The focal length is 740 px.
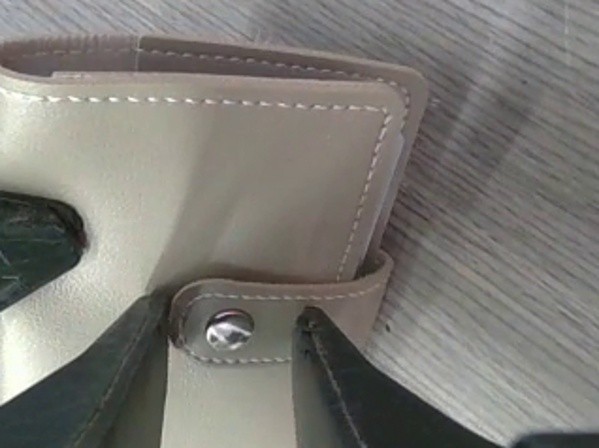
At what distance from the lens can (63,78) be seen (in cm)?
11.4

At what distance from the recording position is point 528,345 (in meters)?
0.152

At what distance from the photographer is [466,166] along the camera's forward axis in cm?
15.1

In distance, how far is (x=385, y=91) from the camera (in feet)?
0.405

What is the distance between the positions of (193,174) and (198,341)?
0.120 feet

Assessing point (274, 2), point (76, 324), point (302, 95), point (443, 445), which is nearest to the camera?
point (443, 445)

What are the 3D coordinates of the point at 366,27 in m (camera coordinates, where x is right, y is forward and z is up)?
(0.014, 0.155, 0.041)

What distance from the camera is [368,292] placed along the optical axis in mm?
150

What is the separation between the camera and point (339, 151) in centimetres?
12.8

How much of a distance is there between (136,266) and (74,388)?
0.152 feet

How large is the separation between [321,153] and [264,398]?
0.200 ft

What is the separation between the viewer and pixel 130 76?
0.116 metres

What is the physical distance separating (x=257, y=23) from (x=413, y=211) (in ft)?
0.185

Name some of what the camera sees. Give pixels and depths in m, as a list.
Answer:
- holder (202, 164): 0.125 m

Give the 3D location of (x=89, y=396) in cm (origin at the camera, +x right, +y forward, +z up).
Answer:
(-2.7, 9.1, -2.2)

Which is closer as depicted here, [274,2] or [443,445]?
[443,445]

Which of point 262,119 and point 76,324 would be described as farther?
point 76,324

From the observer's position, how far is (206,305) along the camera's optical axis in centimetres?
13.9
